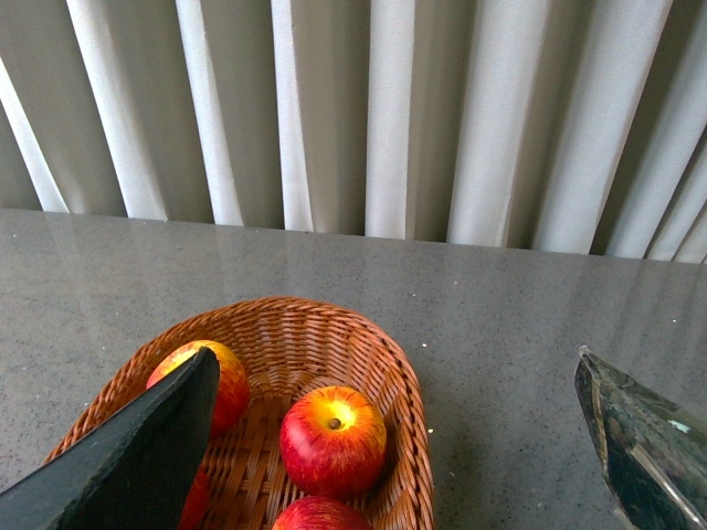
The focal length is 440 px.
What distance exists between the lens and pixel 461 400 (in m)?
0.412

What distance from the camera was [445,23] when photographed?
54.3 cm

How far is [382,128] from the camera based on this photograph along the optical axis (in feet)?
1.961

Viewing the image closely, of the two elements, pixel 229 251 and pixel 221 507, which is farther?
pixel 229 251

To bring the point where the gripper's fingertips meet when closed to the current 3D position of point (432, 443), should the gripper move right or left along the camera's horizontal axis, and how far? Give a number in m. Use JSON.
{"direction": "right", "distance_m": 0.058}

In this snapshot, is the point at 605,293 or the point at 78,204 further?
the point at 78,204

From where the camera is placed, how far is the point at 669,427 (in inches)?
2.84

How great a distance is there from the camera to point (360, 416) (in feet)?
0.956

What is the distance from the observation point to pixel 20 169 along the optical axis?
746 millimetres

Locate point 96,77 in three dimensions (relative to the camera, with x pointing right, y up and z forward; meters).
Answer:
(-0.351, 0.265, 0.598)

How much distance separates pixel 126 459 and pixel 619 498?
89 mm

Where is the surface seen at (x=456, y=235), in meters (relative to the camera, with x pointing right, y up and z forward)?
(0.164, 0.056, 0.697)

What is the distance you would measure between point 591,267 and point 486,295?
0.185 meters

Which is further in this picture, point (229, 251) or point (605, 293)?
point (229, 251)

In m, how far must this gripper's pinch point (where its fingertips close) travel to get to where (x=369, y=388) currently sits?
0.280

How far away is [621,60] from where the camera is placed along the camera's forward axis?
0.514 m

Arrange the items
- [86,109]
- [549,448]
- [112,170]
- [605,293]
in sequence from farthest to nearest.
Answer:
[112,170] → [86,109] → [605,293] → [549,448]

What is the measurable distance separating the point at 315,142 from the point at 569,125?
1.134ft

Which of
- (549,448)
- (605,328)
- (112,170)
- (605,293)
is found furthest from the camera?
(112,170)

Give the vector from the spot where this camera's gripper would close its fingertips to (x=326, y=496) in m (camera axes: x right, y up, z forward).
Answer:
(-0.025, -0.119, 0.172)

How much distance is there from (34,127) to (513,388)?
74.7cm

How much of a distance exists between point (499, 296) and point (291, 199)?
33.6 centimetres

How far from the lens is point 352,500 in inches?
11.82

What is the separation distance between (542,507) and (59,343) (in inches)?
19.50

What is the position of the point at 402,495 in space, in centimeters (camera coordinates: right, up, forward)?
(3.0, -13.3, 25.9)

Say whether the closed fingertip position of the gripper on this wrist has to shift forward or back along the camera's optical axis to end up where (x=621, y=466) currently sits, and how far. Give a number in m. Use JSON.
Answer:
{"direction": "back", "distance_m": 0.019}

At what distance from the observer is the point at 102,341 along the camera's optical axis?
0.478 m
